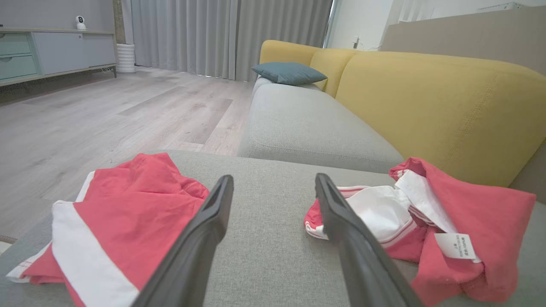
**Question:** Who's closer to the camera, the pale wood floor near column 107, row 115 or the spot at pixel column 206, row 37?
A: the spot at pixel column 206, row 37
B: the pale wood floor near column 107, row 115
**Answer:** B

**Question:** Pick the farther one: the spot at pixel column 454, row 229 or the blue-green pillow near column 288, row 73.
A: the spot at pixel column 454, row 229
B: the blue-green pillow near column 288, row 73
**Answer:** B

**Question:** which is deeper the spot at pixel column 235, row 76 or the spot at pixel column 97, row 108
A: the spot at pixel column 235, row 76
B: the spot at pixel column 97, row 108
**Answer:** A

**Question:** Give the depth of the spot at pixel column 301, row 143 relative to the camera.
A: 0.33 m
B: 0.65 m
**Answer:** B

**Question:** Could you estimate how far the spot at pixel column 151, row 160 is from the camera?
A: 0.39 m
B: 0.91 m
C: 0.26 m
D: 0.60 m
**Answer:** C

